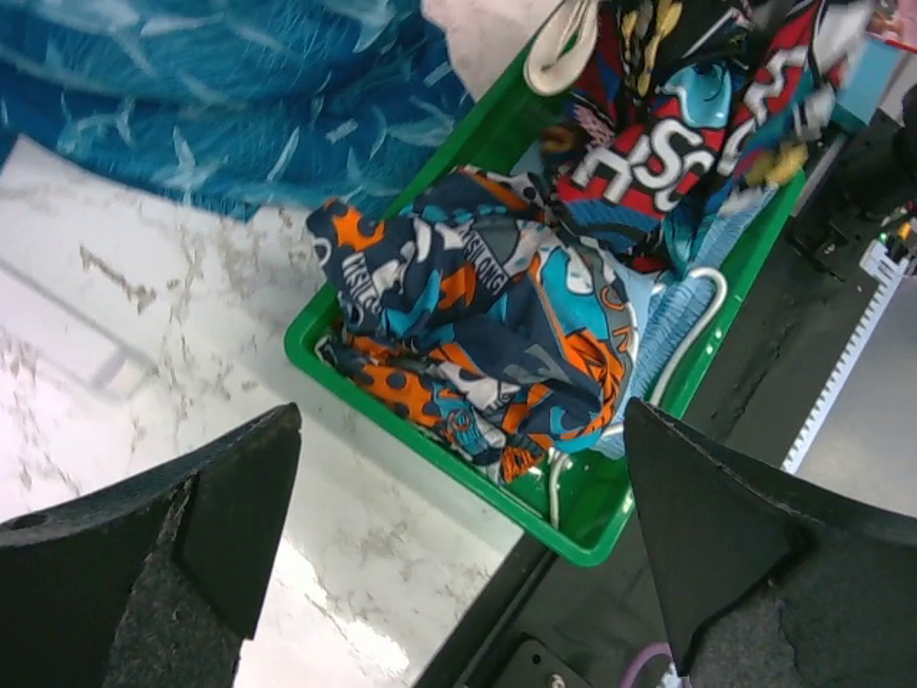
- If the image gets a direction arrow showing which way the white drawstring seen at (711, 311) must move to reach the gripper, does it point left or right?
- left
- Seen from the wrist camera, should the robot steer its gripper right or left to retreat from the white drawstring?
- left
